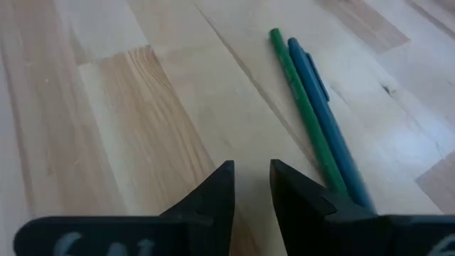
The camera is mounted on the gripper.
### To drag a selection box from the center of the teal-blue pen at pixel (313, 85) to the center of the green pencil at pixel (330, 173) in top-origin pixel coordinates, would the y displacement be negative or positive?
positive

### With the camera held level facing north, which way from centre lies the teal-blue pen at pixel (313, 85), east or west?
east

### Printing this photo line by line beginning at the top, would the teal-blue pen at pixel (313, 85) start printing earlier than the green pencil at pixel (330, 173)?
yes

